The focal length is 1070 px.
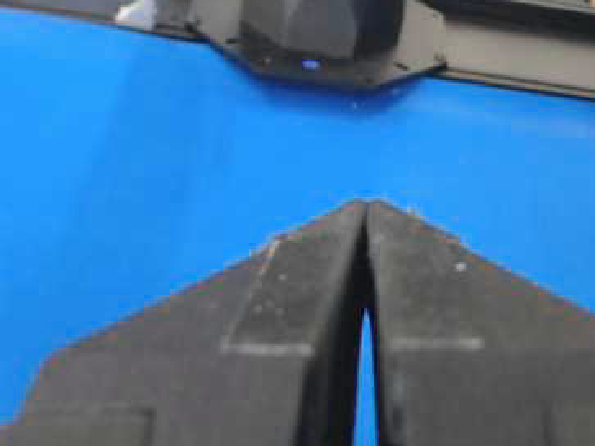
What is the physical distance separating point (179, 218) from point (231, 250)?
0.04m

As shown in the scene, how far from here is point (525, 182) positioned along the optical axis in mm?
698

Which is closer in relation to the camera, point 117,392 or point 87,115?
point 117,392

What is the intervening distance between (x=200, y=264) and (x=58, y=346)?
0.10 meters

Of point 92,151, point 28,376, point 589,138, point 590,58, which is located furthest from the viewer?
point 590,58

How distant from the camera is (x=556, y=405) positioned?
0.08 metres

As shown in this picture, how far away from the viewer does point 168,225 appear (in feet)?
2.02

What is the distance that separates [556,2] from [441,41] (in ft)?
0.54

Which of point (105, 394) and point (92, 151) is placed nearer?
point (105, 394)

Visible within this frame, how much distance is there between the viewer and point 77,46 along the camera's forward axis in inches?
30.21

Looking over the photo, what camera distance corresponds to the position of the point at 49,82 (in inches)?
28.49

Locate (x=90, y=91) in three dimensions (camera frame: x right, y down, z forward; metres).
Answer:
(-0.138, -0.088, 0.723)

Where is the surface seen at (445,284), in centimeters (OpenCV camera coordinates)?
(1.6, 0.7, 11.3)

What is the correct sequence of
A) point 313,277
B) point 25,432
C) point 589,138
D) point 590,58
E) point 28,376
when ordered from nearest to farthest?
point 25,432 < point 313,277 < point 28,376 < point 589,138 < point 590,58

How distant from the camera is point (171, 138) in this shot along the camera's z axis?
2.261ft

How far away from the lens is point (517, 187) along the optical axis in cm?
69.4

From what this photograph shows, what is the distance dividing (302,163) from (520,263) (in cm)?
15.4

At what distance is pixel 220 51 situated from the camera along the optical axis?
778 millimetres

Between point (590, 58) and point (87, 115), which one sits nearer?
point (87, 115)

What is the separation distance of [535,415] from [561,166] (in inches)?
26.10

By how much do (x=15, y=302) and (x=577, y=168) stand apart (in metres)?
0.38

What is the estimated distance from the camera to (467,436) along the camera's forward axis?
80 mm

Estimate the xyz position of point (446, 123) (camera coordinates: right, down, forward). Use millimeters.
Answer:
(105, -70, 747)
